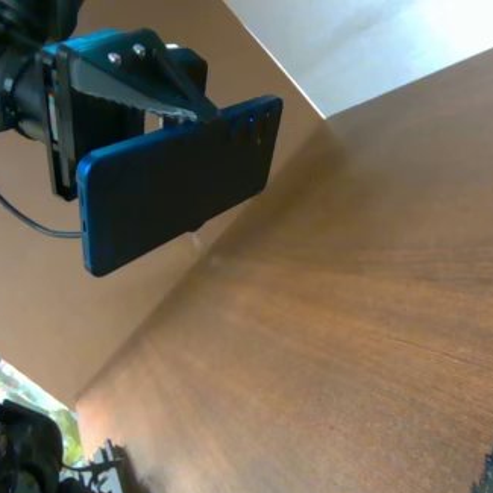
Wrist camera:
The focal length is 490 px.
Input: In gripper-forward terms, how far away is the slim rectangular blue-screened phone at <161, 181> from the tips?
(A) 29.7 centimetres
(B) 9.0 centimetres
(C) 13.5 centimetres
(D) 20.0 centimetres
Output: D
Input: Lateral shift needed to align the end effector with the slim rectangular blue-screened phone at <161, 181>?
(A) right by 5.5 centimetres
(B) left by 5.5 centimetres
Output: B
